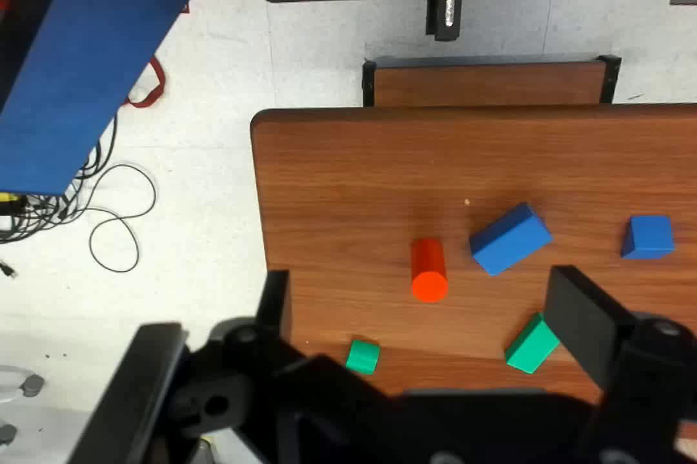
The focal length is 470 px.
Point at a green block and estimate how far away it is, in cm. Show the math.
Location: (534, 345)
Endpoints: (519, 334), (545, 358)
Apparent span = √((545 − 519)² + (358 − 334)²) = 35 px
Physical span ≈ 3.5 cm
Depth = focal length × physical span ÷ apparent span = 470 × 3.5 ÷ 35 = 47.0 cm
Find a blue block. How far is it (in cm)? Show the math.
Location: (517, 234)
Endpoints: (477, 261), (540, 219)
Apparent span = √((540 − 477)² + (261 − 219)²) = 76 px
Physical span ≈ 6.2 cm
Depth = focal length × physical span ÷ apparent span = 470 × 6.2 ÷ 76 = 38.3 cm
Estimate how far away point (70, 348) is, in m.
1.72
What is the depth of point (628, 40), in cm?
97.7
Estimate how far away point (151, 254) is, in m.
1.46
